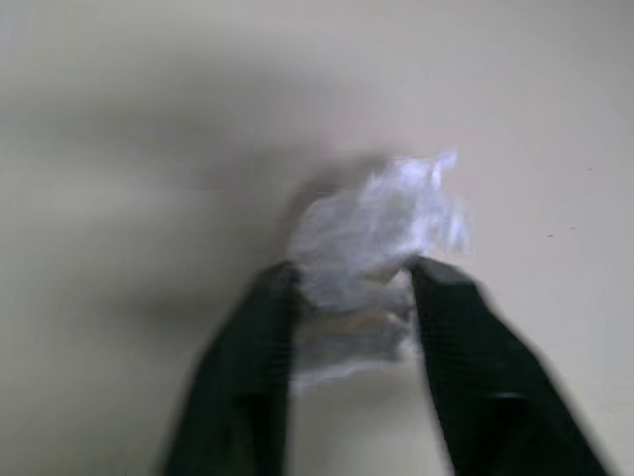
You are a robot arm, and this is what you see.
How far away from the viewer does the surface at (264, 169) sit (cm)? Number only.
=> 12.4
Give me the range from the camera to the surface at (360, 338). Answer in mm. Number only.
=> 95
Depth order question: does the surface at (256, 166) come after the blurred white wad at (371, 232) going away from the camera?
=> yes
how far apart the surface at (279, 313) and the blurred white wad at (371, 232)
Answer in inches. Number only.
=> 1.3
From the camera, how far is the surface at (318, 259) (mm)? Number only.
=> 94
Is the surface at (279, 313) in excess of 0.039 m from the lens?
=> yes
